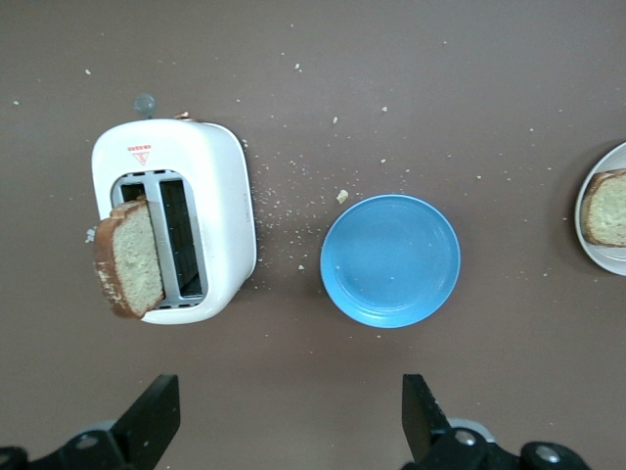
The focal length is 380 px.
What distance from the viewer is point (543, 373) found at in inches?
23.52

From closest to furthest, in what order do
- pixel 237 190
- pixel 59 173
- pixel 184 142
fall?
1. pixel 184 142
2. pixel 237 190
3. pixel 59 173

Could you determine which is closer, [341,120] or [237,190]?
[237,190]

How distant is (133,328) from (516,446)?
26.10 inches

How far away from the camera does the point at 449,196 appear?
539 mm

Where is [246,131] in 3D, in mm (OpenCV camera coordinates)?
(-97, -150, 528)

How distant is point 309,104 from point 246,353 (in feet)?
1.289

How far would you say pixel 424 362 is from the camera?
60.0 centimetres

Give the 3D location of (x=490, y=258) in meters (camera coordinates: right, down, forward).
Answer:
(0.258, 0.029, 0.558)

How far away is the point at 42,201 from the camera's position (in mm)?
560

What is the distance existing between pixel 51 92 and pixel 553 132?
27.40 inches

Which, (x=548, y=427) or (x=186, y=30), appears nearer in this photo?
(x=186, y=30)

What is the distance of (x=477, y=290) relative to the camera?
570mm

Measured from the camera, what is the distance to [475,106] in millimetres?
510

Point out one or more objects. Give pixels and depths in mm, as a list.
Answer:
- toaster (176,230): 419 mm

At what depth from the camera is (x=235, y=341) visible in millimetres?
603

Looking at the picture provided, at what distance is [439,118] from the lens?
51.5cm

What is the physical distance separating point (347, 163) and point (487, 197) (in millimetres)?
205
